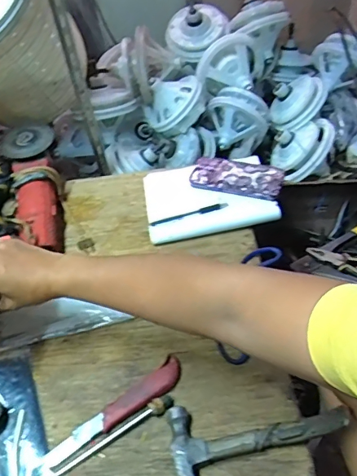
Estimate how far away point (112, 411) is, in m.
0.556
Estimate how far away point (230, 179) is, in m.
0.826
